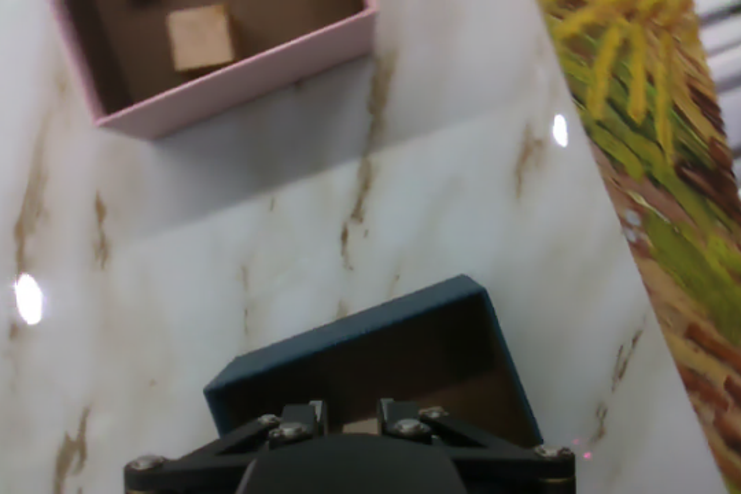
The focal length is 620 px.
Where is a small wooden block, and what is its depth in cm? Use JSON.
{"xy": [199, 34], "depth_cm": 33.1}
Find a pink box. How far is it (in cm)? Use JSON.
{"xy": [157, 115], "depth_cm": 31.8}
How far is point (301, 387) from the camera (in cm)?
36.9
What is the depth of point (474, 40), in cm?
36.1
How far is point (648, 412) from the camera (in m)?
0.37
